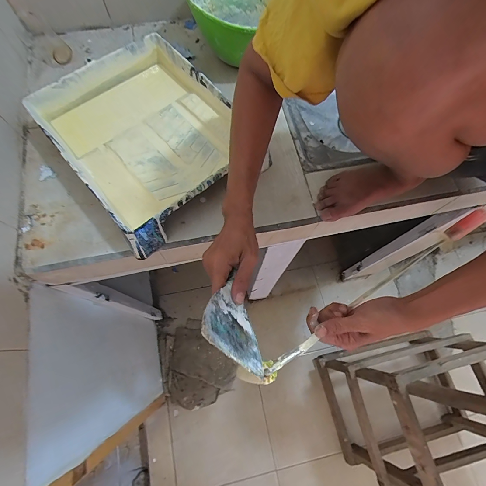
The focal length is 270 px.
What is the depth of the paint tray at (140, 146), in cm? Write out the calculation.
Opposite edges: (47, 85), (165, 243)
Physical size ≈ 38.3 cm
Size in pixels = √((165 - 47)² + (243 - 85)²) = 197 px
Depth = focal length · physical size / size in pixels = 270 · 38.3 / 197 = 52.5 cm
